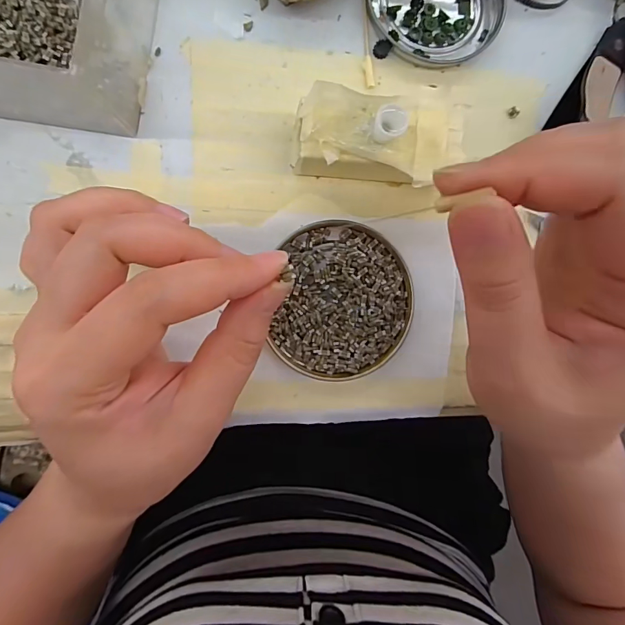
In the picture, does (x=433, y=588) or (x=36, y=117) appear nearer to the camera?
(x=36, y=117)

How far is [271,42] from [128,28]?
2.92 inches

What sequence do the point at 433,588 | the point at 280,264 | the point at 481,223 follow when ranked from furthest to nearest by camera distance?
the point at 433,588 > the point at 280,264 > the point at 481,223

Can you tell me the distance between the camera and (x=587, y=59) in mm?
218

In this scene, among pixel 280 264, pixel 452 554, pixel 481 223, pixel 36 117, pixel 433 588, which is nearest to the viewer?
pixel 481 223

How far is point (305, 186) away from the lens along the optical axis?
0.214 m

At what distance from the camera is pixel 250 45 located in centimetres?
20.4

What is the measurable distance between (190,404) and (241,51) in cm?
18.1

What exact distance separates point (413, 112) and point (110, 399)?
0.173m

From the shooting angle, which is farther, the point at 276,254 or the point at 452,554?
the point at 452,554

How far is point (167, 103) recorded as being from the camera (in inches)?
8.00

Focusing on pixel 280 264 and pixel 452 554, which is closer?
pixel 280 264

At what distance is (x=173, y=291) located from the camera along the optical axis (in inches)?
4.69

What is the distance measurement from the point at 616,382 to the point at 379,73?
18.5 centimetres

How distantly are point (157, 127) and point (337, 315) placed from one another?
13.6cm

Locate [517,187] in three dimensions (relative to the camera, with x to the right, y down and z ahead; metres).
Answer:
(0.053, -0.033, 0.101)

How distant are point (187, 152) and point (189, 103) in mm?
27

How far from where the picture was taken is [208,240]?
139 millimetres

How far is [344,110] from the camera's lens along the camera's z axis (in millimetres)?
179

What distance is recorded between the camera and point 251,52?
0.205 m

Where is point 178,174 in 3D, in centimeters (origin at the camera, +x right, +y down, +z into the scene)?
(-7.0, -7.3, 20.7)

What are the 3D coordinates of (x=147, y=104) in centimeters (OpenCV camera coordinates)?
(-8.7, -11.0, 20.2)

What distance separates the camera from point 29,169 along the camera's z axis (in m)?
0.200
